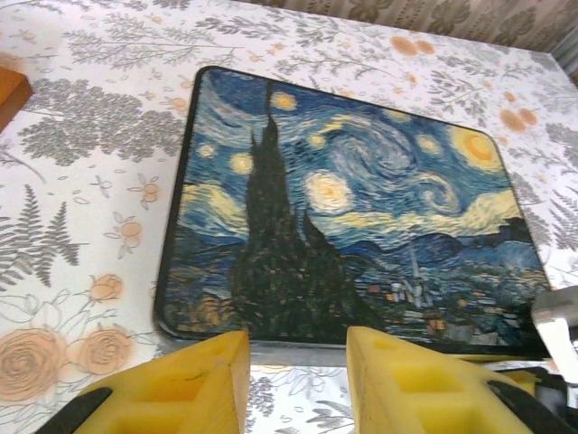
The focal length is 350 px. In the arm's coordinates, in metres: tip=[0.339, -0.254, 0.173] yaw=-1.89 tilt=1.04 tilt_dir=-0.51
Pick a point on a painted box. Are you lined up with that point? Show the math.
Painted box: at (344, 207)
Where the gripper would land, going straight down: (220, 398)
Gap right in the image ≈ 0.051 m
Gap up in the image ≈ 0.096 m
Image right, in the arm's axes = (cos(yaw), sin(yaw)) = (cos(-1.89), sin(-1.89)) = (-0.314, -0.949)
Image up, in the arm's axes = (-sin(yaw), cos(yaw)) = (0.949, -0.314)
Move = gap right × image right + gap up × image up = 0.051 × (-0.314, -0.949) + 0.096 × (0.949, -0.314) = (0.075, -0.079) m
Target = tip + move = (0.339, -0.254) + (0.075, -0.079) = (0.414, -0.333) m
Distance to move = √(0.075² + (-0.079)²) = 0.109 m
Lined up (within 0.02 m)? 0.109 ≥ 0.02, so no
